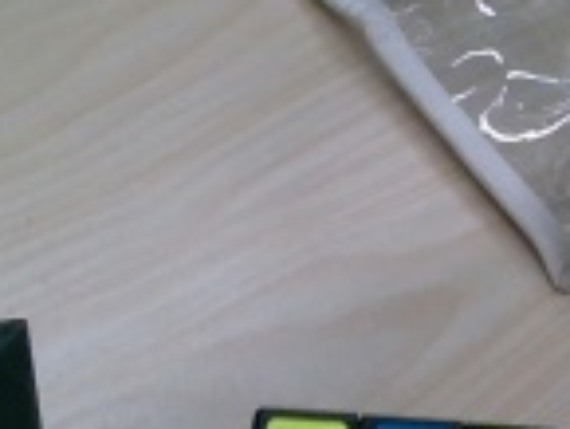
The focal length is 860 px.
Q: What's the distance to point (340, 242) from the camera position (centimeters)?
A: The camera is 23.6 cm from point (340, 242).
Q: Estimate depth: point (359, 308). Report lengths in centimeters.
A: It's 22.4 cm away.
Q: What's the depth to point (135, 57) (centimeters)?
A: Approximately 27.2 cm.
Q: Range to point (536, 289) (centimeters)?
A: Estimated at 23.0 cm.
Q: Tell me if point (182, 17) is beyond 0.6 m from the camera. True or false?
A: false
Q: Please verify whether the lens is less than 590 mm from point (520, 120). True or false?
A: true
